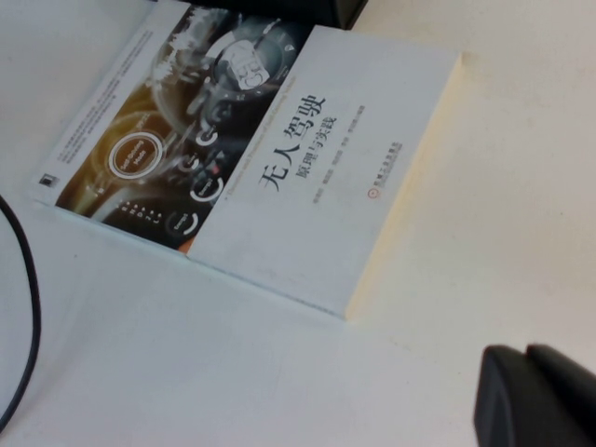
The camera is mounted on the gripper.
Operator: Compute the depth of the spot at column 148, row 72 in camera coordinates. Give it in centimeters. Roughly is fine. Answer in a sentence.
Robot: The photo places the spot at column 148, row 72 at a depth of 42 centimeters.
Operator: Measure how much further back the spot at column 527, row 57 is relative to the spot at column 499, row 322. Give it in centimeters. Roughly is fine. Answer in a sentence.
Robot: Relative to the spot at column 499, row 322, the spot at column 527, row 57 is further back by 6 centimeters.
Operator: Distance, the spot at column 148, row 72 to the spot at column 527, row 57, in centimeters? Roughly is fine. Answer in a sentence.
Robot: From the spot at column 148, row 72 to the spot at column 527, row 57 it is 26 centimeters.
